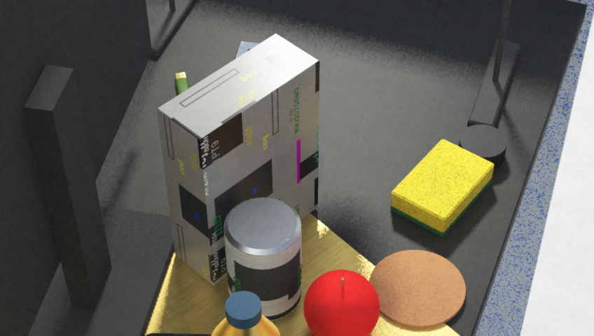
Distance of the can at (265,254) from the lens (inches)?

About 42 inches.

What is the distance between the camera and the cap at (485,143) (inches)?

About 50 inches.

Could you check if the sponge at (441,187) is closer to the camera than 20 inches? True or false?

False.

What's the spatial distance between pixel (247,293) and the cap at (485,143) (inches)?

About 17 inches.

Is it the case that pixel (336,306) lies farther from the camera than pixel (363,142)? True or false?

False.

